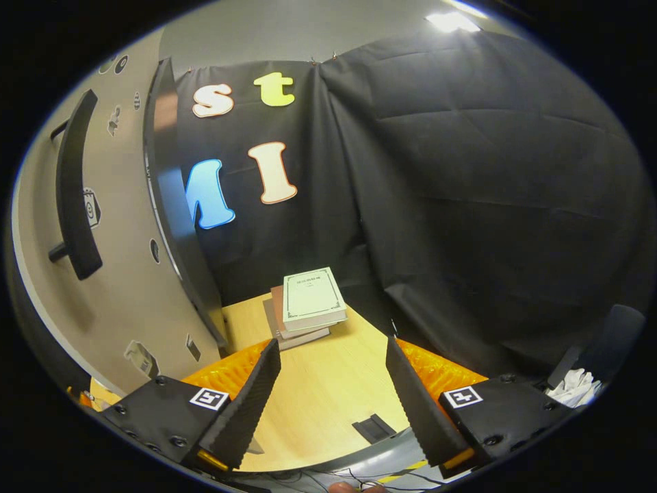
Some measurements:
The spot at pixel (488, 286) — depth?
I'd estimate 12.9 in.

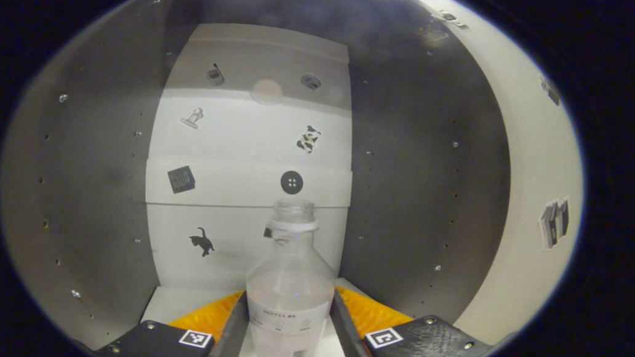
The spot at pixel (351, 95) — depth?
I'd estimate 15.3 in.

